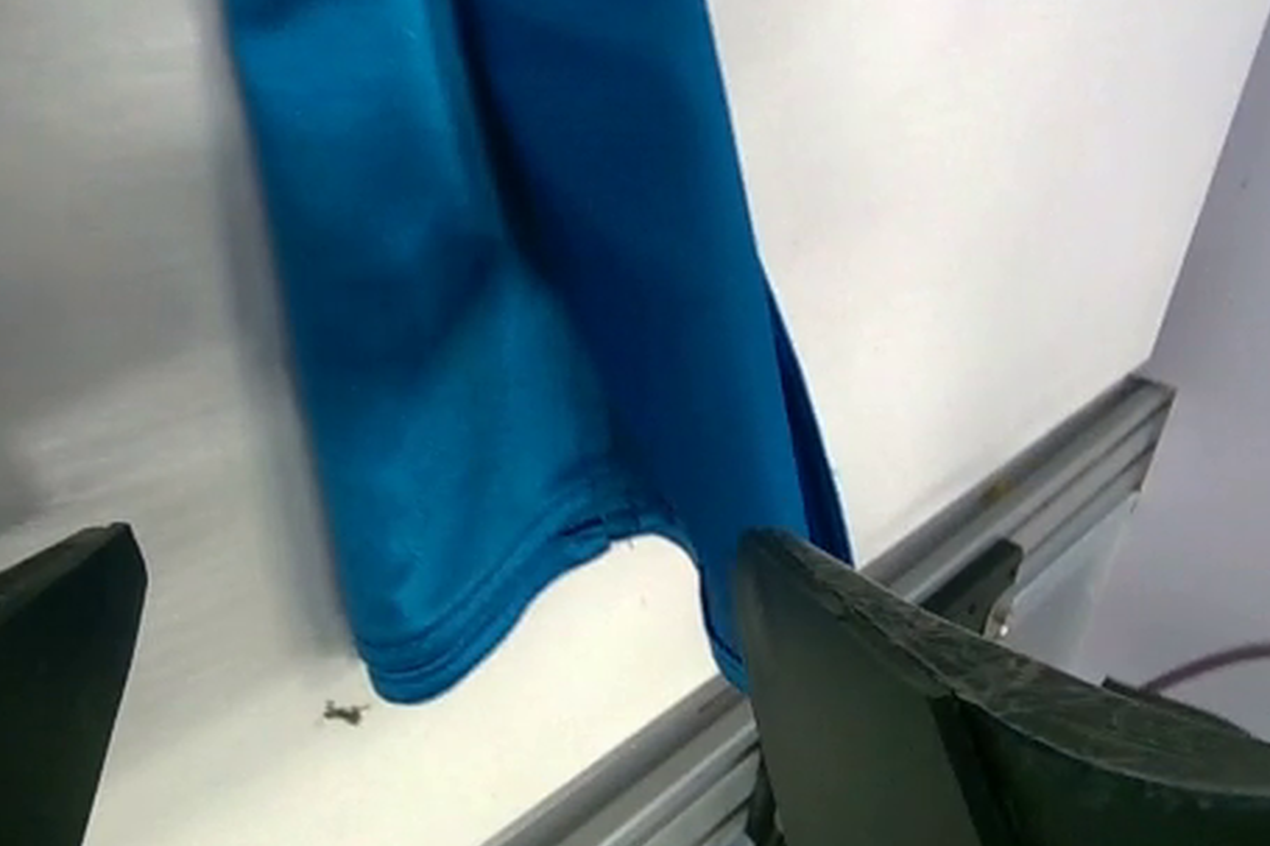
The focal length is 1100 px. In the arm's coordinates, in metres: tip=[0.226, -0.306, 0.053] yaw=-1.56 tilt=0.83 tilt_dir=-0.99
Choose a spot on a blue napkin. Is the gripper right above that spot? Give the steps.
Blue napkin: pixel (545, 369)
Spot straight below the gripper: (245, 430)
Gap right in the image ~ 0.057 m
Gap up in the image ~ -0.003 m
Image right, in the arm's axes = (cos(yaw), sin(yaw)) = (cos(-1.56), sin(-1.56)) = (0.011, -1.000)
Image up, in the arm's axes = (-sin(yaw), cos(yaw)) = (1.000, 0.011)
Move = gap right * image right + gap up * image up = 0.057 * (0.011, -1.000) + (-0.003) * (1.000, 0.011) = (-0.002, -0.057) m
Target = tip + move = (0.226, -0.306) + (-0.002, -0.057) = (0.224, -0.363) m
Length of the move = sqrt((-0.002)**2 + (-0.057)**2) = 0.057 m
Lined up (within 0.02 m)? 0.057 >= 0.02, so no
